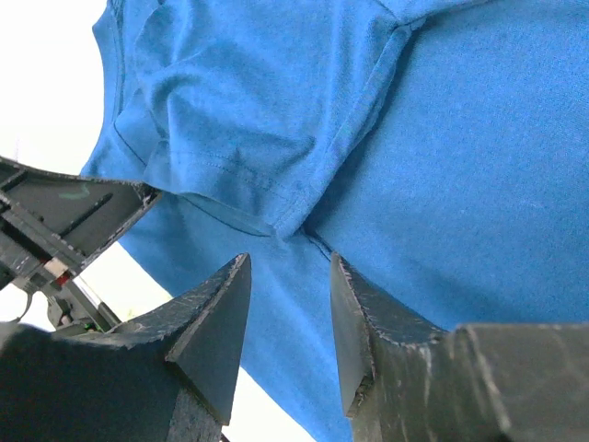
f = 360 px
**Question:** How far into the scene is the spot at pixel <100, 299>, counting from the camera? Report lengths in millimeters. Digits only.
**Answer:** 380

**Question:** How far into the scene is the spot at pixel <409, 281>, counting from the camera? Report lengths in millimeters. Digits only.
**Answer:** 193

**Question:** How far into the scene is the spot at pixel <287, 15>, counting from the camera? Report lengths in millimeters. Digits only.
**Answer:** 203

**Question:** How far into the scene is the spot at pixel <284, 282>, counting from the camera? Report lengths in millimeters. Digits only.
**Answer:** 227

**Question:** How far into the scene is the spot at pixel <494, 375>, counting from the camera? Report lengths in millimeters. Digits only.
**Answer:** 31

**Question:** How far into the scene is the spot at pixel <168, 13>, counting from the camera? Report lengths in millimeters. Digits only.
**Answer:** 251

**Question:** Does the spot at pixel <259, 413> sit beyond the 160 mm mark from the camera?
**Answer:** yes

